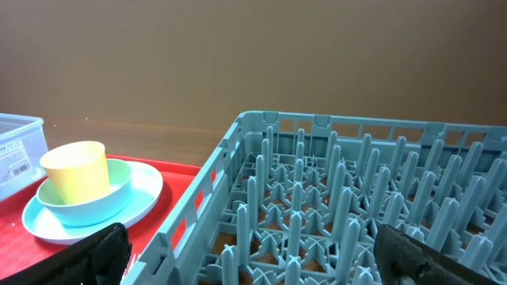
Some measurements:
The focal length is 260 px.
**Question:** Which way should the small light blue bowl @ (80, 214) slide to get closer to the centre of the photo, left or right?
**Answer:** right

**Question:** One statement says the red tray @ (24, 249) is right of the image centre; another says it is left. Which should be rejected, the second or the first?
**Answer:** the first

**Question:** On a centred gripper, which side is a bumper pad against the red tray @ (24, 249) least needed, left or right?
**Answer:** right

